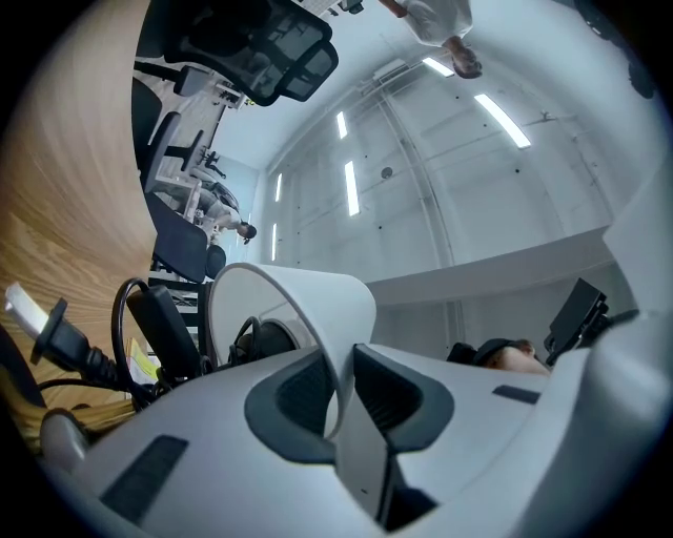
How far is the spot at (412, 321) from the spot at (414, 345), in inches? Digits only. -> 15.7
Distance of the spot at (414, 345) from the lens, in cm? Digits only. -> 226.8
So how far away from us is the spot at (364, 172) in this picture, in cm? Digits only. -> 348.7
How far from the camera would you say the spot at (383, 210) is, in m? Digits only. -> 3.067
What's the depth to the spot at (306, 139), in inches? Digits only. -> 182.3
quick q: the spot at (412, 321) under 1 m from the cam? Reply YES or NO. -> NO
